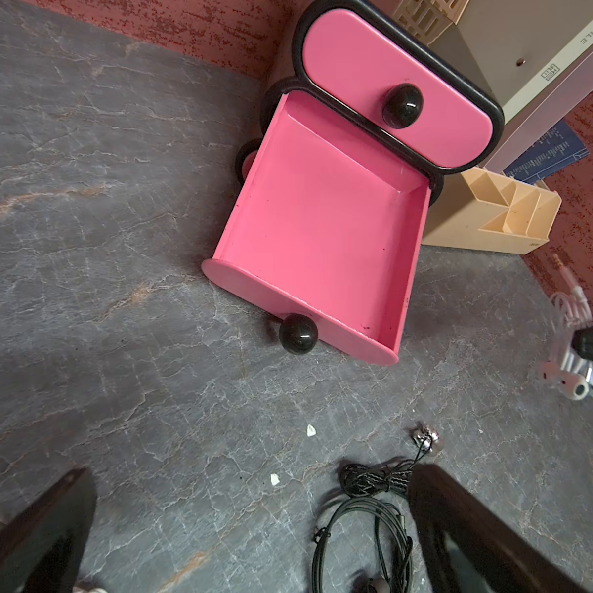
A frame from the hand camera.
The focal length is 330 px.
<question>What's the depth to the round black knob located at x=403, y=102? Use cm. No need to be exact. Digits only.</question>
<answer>26</answer>
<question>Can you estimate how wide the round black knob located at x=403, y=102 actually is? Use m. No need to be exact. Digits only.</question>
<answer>0.03</answer>
